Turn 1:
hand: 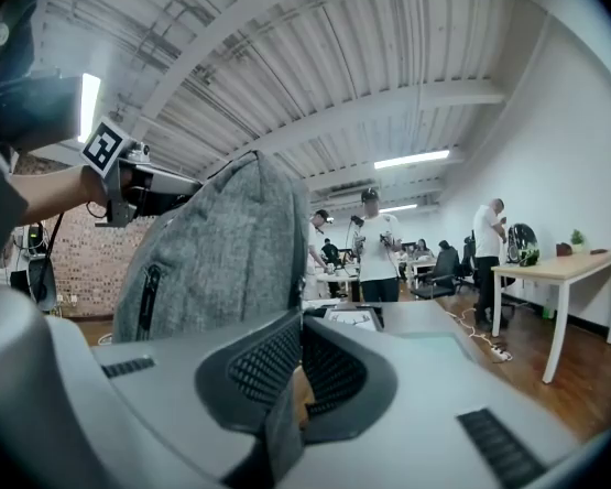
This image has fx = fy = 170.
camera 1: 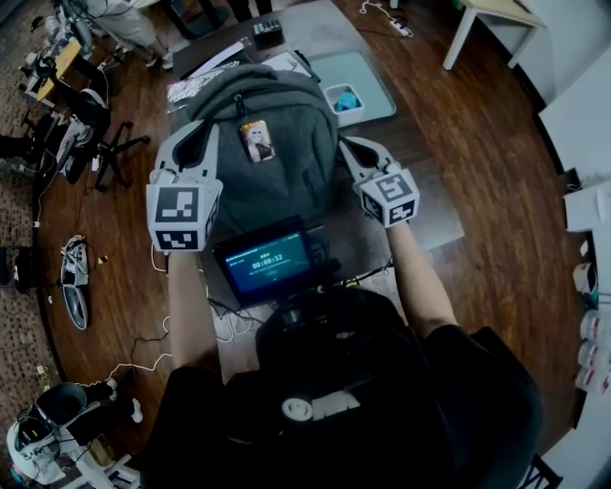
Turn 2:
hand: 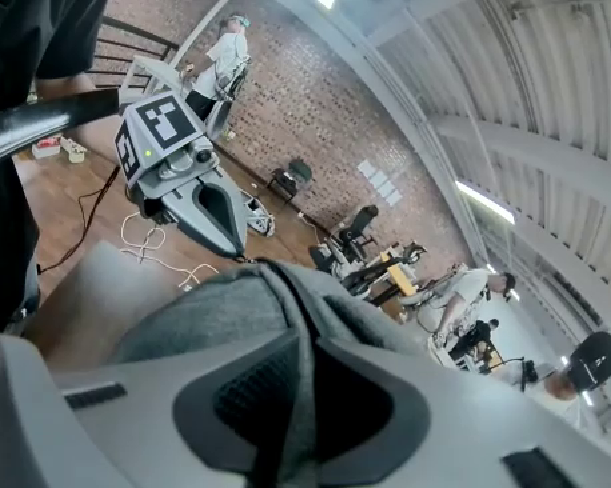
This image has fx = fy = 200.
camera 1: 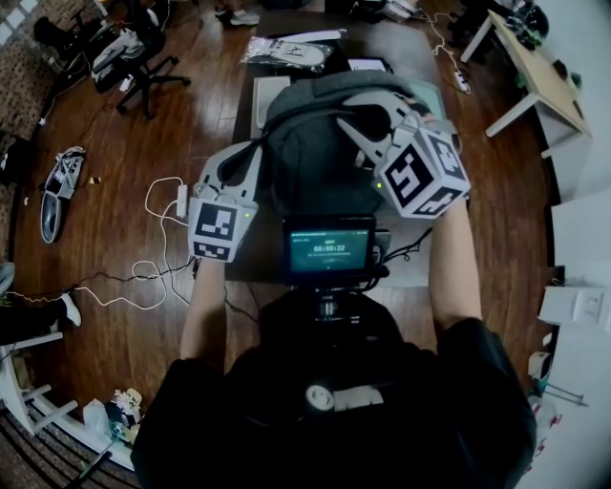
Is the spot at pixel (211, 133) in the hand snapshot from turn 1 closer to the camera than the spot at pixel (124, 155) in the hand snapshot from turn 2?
No.
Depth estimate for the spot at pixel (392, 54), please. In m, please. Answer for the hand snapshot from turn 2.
2.09 m.
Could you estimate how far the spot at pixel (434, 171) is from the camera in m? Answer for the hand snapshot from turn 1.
3.31 m.
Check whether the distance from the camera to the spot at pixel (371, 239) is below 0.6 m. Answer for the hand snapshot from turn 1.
No.
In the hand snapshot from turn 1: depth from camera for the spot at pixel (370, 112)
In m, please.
1.59 m.
